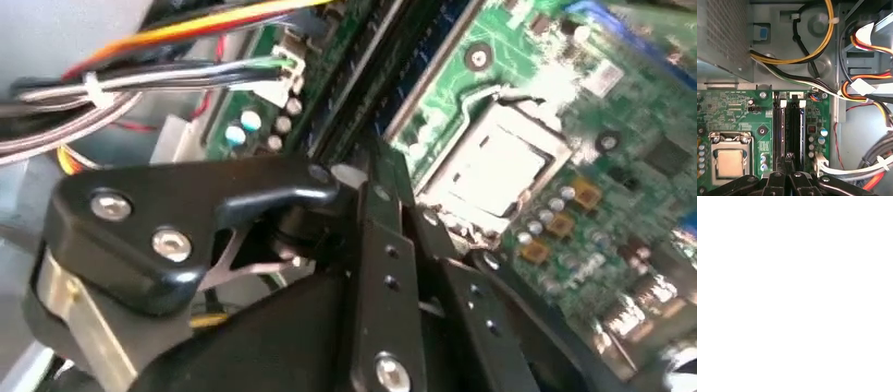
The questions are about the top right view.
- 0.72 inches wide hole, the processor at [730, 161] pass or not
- no
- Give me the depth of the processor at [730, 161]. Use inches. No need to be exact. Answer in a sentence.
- That's 8 inches.
